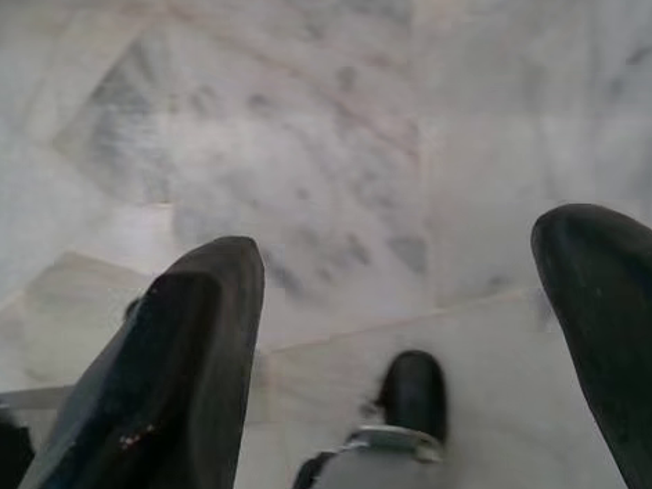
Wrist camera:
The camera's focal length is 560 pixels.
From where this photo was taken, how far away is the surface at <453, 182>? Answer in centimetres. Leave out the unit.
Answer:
63.9
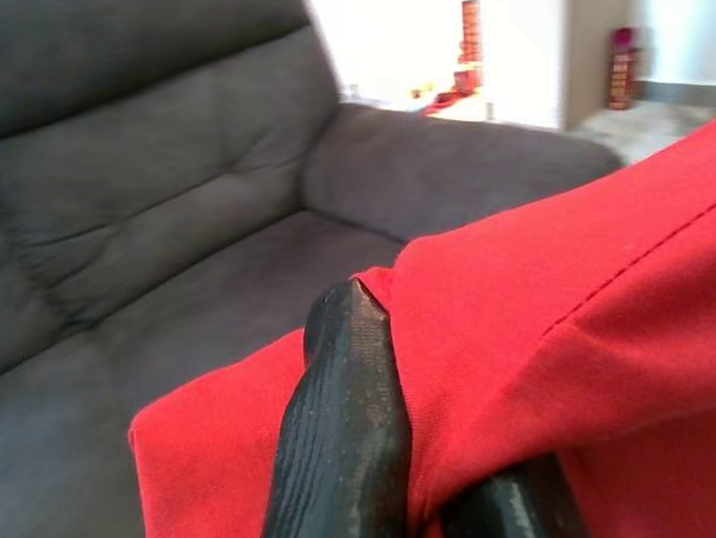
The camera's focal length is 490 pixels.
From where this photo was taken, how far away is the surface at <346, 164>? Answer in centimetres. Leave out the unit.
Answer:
87.1
